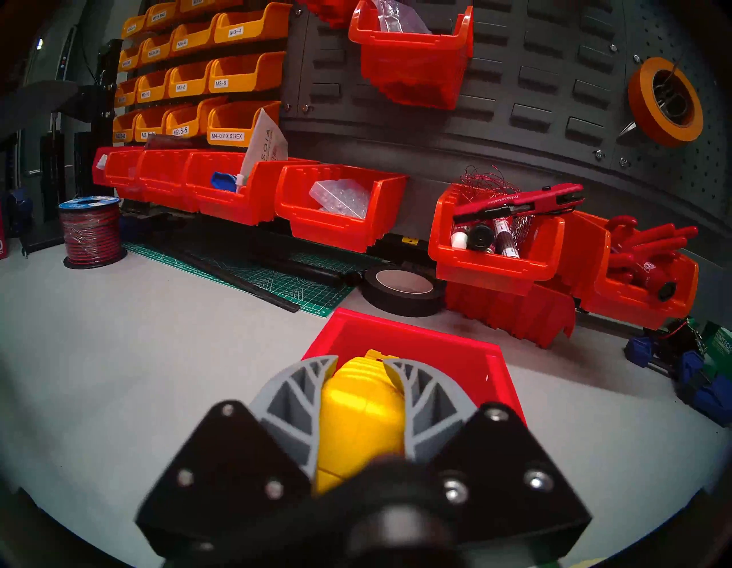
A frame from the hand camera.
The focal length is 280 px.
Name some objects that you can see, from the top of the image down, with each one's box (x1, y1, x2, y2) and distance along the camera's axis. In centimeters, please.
- red plastic bin: [349, 0, 473, 110]; 22.5 cm
- clear plastic bag: [372, 0, 432, 34]; 23.1 cm
- yellow plastic bin: [215, 2, 292, 44]; 32.4 cm
- yellow plastic bin: [140, 34, 170, 66]; 37.2 cm
- yellow plastic bin: [209, 52, 285, 93]; 39.7 cm
- yellow plastic bin: [168, 61, 213, 98]; 41.5 cm
- yellow plastic bin: [136, 70, 172, 103]; 43.2 cm
- yellow plastic bin: [114, 77, 140, 108]; 42.7 cm
- yellow plastic bin: [164, 96, 228, 138]; 39.0 cm
- yellow plastic bin: [208, 101, 281, 147]; 42.3 cm
- red plastic bin: [186, 152, 318, 225]; 29.3 cm
- red plastic bin: [275, 164, 408, 253]; 28.5 cm
- clear plastic bag: [309, 179, 370, 219]; 31.4 cm
- red plastic bin: [428, 184, 564, 295]; 22.0 cm
- red plastic bin: [557, 211, 698, 329]; 22.8 cm
- green cutting mat: [124, 243, 379, 317]; 34.3 cm
- black tape roll: [361, 265, 446, 317]; 35.0 cm

